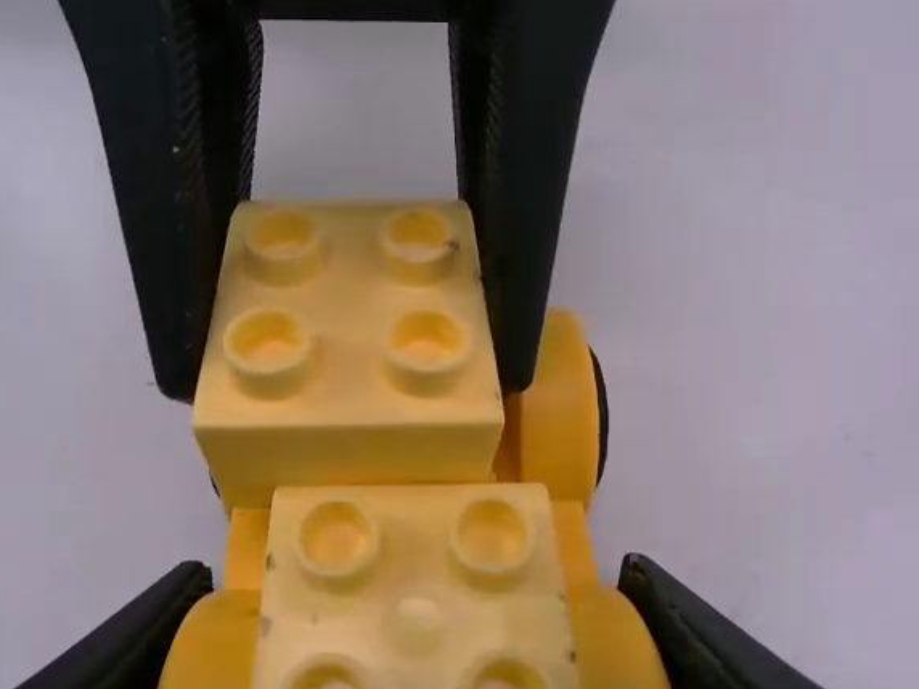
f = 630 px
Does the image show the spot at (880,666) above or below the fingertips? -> below
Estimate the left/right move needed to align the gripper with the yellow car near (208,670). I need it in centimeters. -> left: 2.1
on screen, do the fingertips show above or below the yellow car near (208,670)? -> above
